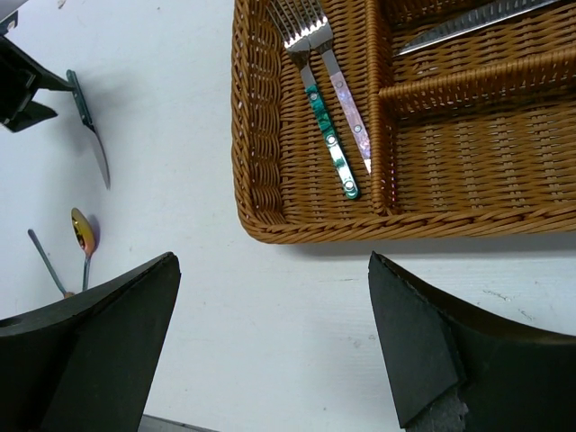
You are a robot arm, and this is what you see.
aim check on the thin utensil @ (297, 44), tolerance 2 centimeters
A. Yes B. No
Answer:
B. No
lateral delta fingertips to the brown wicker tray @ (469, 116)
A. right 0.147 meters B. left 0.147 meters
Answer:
A. right 0.147 meters
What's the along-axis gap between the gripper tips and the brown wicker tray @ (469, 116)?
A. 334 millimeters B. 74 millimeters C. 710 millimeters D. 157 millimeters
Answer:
D. 157 millimeters
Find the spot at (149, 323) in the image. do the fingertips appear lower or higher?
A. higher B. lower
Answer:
A. higher
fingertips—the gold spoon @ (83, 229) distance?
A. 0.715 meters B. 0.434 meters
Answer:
B. 0.434 meters
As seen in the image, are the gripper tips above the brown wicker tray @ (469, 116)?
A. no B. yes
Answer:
A. no
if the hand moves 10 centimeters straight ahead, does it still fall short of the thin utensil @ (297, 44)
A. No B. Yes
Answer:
B. Yes
